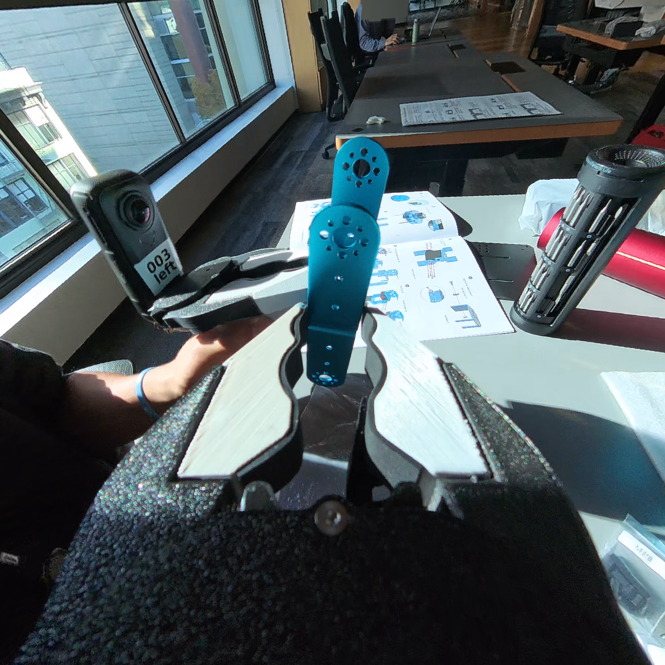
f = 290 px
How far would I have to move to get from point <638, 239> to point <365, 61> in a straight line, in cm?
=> 389.1 cm
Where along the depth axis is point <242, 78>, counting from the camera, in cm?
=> 330.3 cm
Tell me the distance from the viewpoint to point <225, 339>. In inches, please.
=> 9.0 in
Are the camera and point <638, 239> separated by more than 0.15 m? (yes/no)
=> yes
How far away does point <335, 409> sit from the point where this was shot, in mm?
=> 305 mm
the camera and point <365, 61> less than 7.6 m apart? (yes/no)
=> yes
